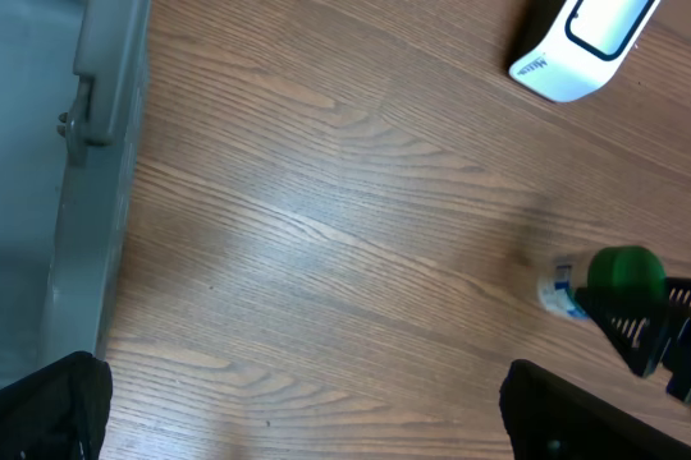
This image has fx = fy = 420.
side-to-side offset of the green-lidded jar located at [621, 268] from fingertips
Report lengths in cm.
From here, 27.3 centimetres right.
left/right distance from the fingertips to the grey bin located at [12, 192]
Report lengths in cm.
My estimate is 25.4 centimetres left.
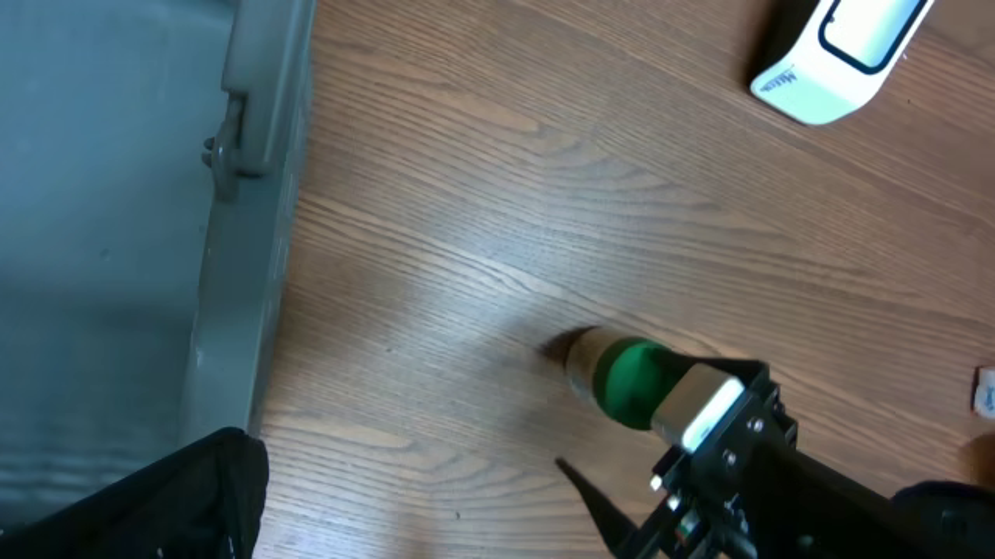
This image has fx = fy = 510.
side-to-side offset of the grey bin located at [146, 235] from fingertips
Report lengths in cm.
From here, 25.4 centimetres left.
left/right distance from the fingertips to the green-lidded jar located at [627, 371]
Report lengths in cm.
My estimate is 9.0 centimetres right.
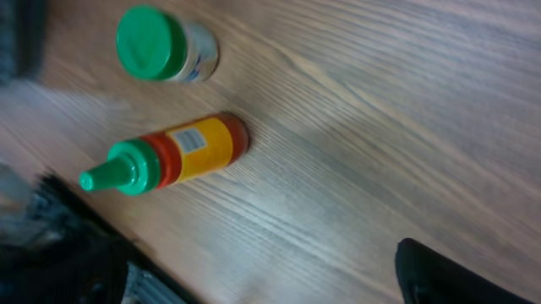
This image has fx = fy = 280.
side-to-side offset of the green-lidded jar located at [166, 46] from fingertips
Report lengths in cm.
From here, 9.2 centimetres left.
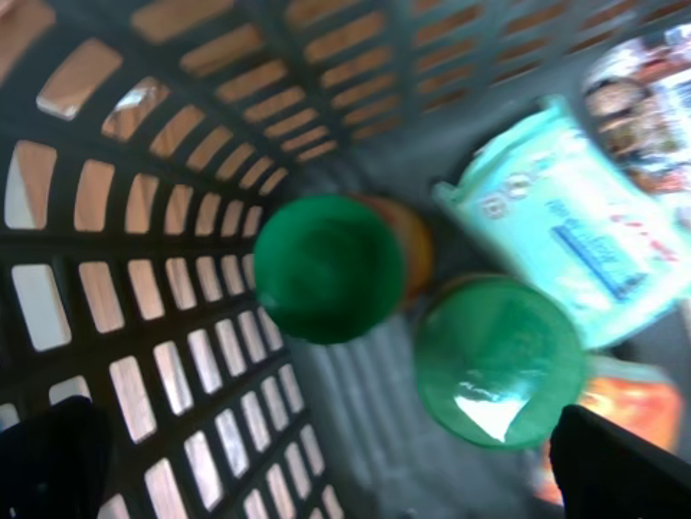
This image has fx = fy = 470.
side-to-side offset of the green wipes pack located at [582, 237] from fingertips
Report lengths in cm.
From here, 12.5 centimetres right.
